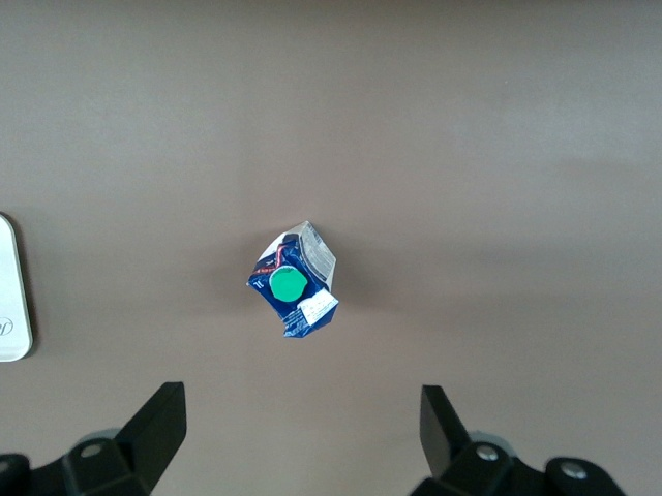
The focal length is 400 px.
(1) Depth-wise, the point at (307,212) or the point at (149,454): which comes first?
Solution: point at (149,454)
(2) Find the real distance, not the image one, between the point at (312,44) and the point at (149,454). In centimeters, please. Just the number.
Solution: 51.4
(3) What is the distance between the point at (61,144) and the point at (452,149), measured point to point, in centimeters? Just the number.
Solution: 52.7
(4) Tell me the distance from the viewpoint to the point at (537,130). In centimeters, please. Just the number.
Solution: 54.2
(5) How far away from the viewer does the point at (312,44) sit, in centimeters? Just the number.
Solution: 51.6
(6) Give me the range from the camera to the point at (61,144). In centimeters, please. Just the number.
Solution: 53.2
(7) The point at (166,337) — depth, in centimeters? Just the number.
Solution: 58.6
